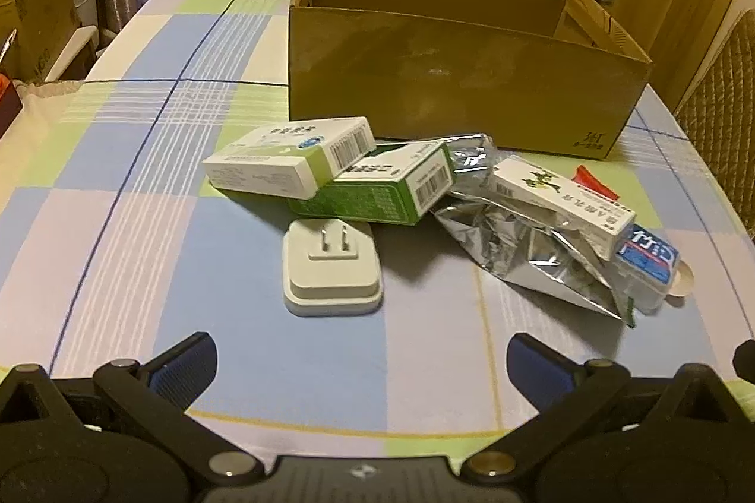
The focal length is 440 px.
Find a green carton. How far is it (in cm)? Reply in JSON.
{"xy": [378, 193], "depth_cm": 25.9}
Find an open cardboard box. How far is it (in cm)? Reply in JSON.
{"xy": [455, 89], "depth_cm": 35.7}
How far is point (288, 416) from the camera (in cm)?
23.8
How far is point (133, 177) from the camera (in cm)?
34.3
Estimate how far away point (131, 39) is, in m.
0.488
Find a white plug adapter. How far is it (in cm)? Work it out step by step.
Position in the image: (333, 271)
Opposite edges: (282, 268), (380, 265)
Apparent span = sqrt((380 - 282)^2 + (268 - 265)^2) = 98 px
Actual span ≈ 6.3 cm
Distance = focal length * actual span / apparent span = 440 * 6.3 / 98 = 28.3 cm
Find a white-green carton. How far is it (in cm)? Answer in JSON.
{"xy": [291, 158], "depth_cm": 26.6}
